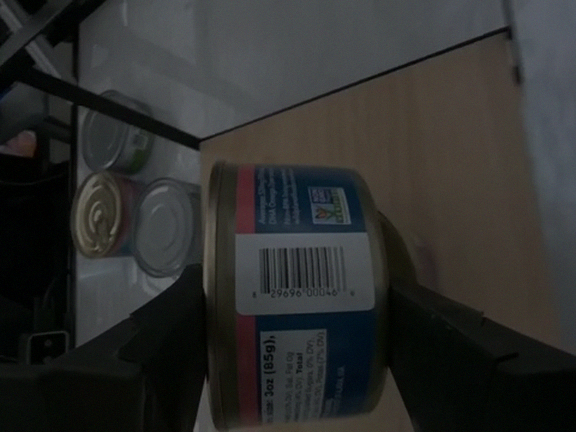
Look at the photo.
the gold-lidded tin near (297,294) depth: 84 mm
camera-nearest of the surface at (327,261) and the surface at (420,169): the surface at (327,261)
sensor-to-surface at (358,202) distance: 98 mm
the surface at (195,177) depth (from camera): 352 mm
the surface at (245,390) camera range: 84 mm
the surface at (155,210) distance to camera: 328 mm
